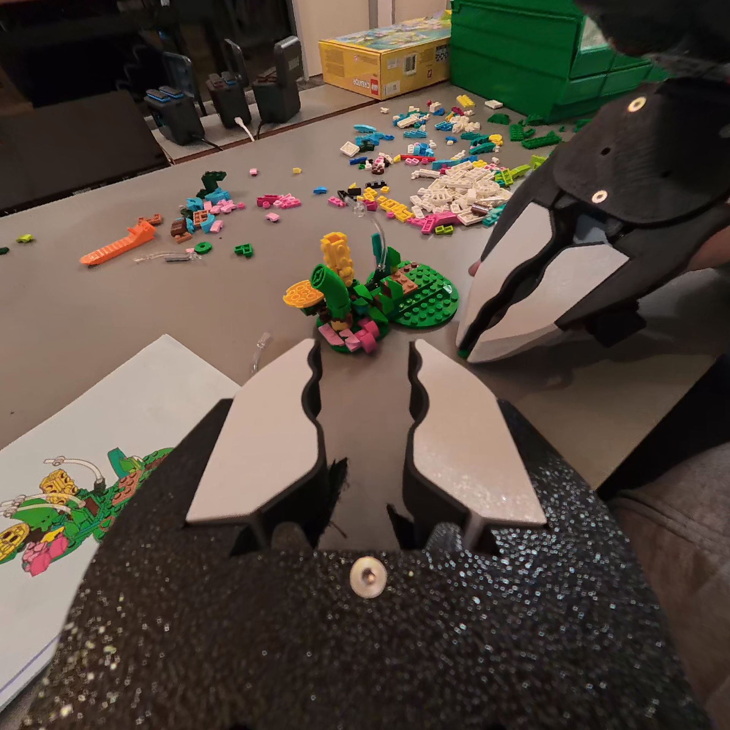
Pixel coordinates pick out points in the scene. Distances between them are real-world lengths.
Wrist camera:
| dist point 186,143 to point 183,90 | 7 cm |
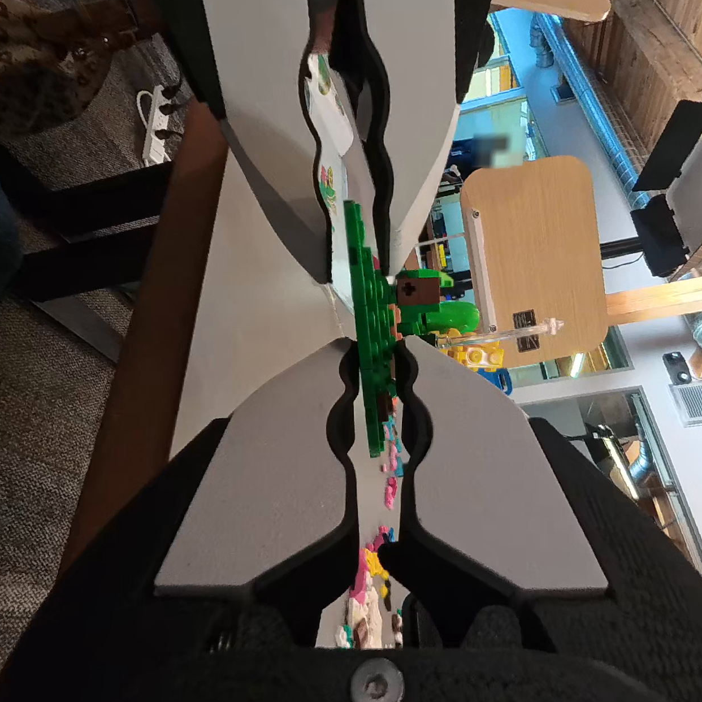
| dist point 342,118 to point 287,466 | 52 cm |
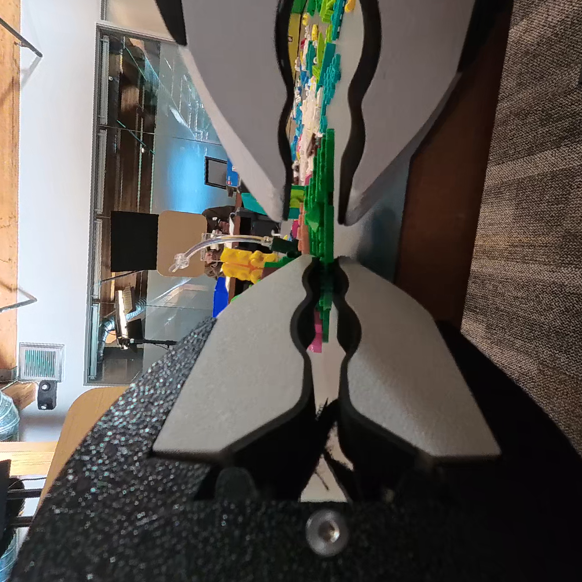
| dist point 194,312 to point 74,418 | 354 cm |
